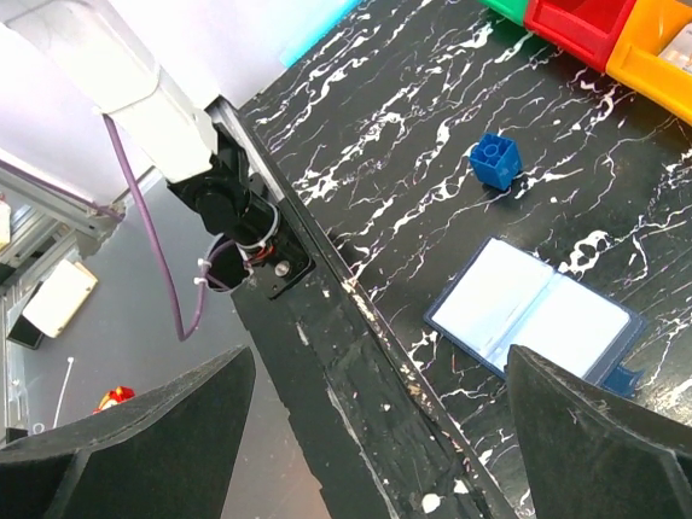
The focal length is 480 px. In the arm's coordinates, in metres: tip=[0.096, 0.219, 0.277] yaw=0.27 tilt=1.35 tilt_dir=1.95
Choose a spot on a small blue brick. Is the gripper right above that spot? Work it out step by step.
Small blue brick: pixel (496, 163)
Going straight down, the gripper lands at: (536, 457)
Error right in the image ≈ 0.009 m (as if seen from straight overhead; perspective puts the point's pixel left of the landing spot)
Error up in the image ≈ 0.250 m
Image right, in the arm's axes = (cos(yaw), sin(yaw)) = (cos(0.27), sin(0.27)) = (0.964, 0.267)
Image up, in the arm's axes = (-sin(yaw), cos(yaw)) = (-0.267, 0.964)
Move = error right × image right + error up × image up = 0.009 × (0.964, 0.267) + 0.250 × (-0.267, 0.964) = (-0.058, 0.243) m
New position = tip + move = (0.096, 0.219) + (-0.058, 0.243) = (0.038, 0.462) m
Distance to move = √((-0.058)² + 0.243²) = 0.250 m
Lined up (within 0.02 m)? 0.250 ≥ 0.02, so no
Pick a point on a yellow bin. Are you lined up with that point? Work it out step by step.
Yellow bin: pixel (655, 21)
Going straight down, the gripper lands at: (536, 457)
Error right in the image ≈ 0.160 m
Error up in the image ≈ 0.343 m
Image right, in the arm's axes = (cos(yaw), sin(yaw)) = (cos(0.27), sin(0.27)) = (0.964, 0.267)
Image up, in the arm's axes = (-sin(yaw), cos(yaw)) = (-0.267, 0.964)
Move = error right × image right + error up × image up = 0.160 × (0.964, 0.267) + 0.343 × (-0.267, 0.964) = (0.063, 0.373) m
New position = tip + move = (0.096, 0.219) + (0.063, 0.373) = (0.159, 0.592) m
Distance to move = √(0.063² + 0.373²) = 0.378 m
Lined up (within 0.02 m)? 0.378 ≥ 0.02, so no
